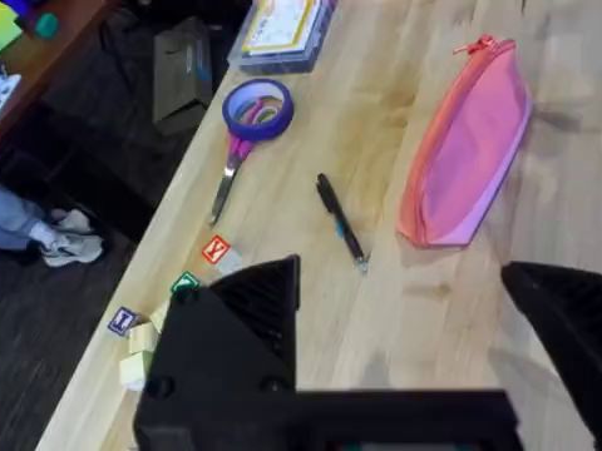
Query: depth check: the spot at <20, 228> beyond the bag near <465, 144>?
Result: yes
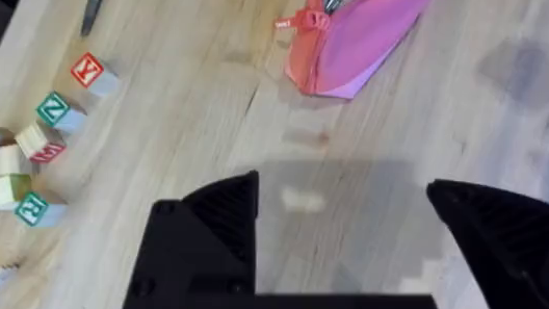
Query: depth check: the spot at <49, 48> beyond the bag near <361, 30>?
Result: yes
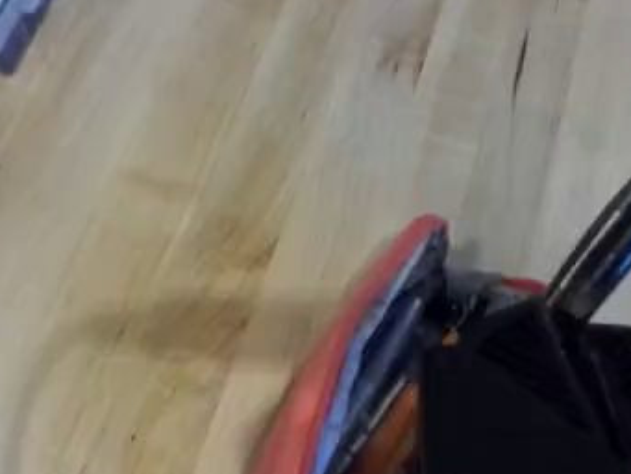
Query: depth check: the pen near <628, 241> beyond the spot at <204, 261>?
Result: no
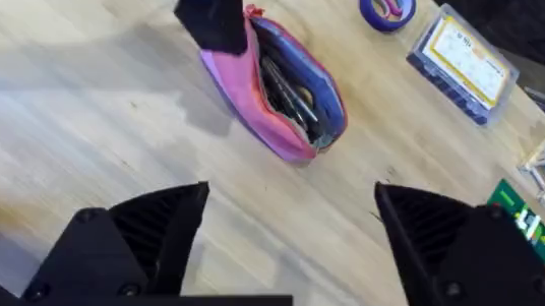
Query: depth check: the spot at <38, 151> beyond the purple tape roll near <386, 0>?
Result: no
